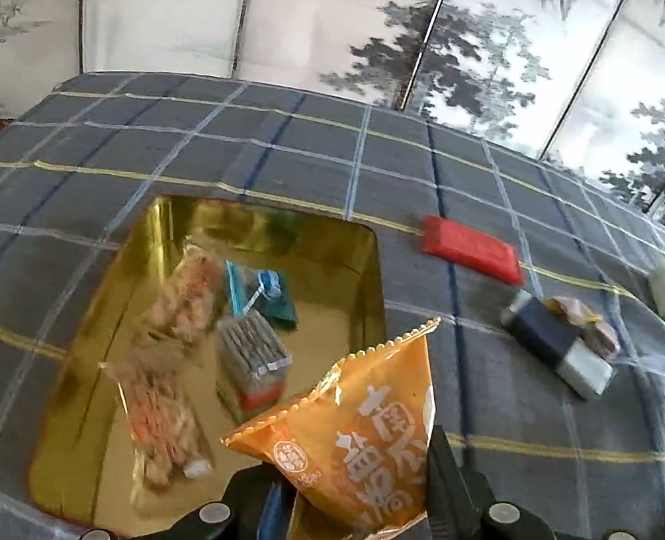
Is the surface at (122, 135) farther from the camera than the surface at (28, 431), or is it the other way around?
The surface at (122, 135)

Between the surface at (276, 235) and the surface at (521, 55), what's the distance?
40.2 inches

What's the camera depth reading for the surface at (276, 235)?
12.6 inches

So is the surface at (410, 407) further from the camera than 8 inches, would you say?
No

I want to know how far the surface at (521, 55) is from the camera.
37.1 inches

Say how far the surface at (48, 134) is from the surface at (28, 431).
17.0 inches

Kindly provide the distance between the surface at (410, 407) and the surface at (122, 135).
19.8 inches

Guess how far the surface at (48, 134) is from the lens.
17.3 inches

